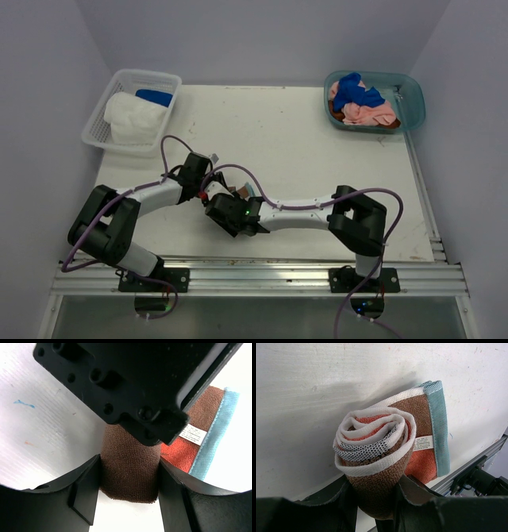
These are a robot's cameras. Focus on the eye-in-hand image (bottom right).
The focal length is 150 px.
Query: Does the camera see the brown towel near x=374, y=461 from a shorter distance than the spot at pixel x=342, y=409?
Result: yes
Query: Between the spot at pixel x=276, y=437 and the spot at pixel x=484, y=367, which is at greater depth?
Result: spot at pixel x=484, y=367
Query: distance from camera to the spot at pixel x=291, y=492 in mm? Digits only.
Result: 124
Query: The spot at pixel x=324, y=502 is it farther from camera than the spot at pixel x=379, y=516?
Result: no
Query: How far does the camera sit from the spot at pixel x=422, y=498 in mm? Digits only.
Result: 67
Query: Say how far the brown towel near x=374, y=461 is from the spot at pixel x=324, y=502. Answer in mm. Digits only.
Result: 39
Query: How much is the distance from the spot at pixel x=484, y=367 to the spot at pixel x=276, y=437 in mm? Digits only.
Result: 279
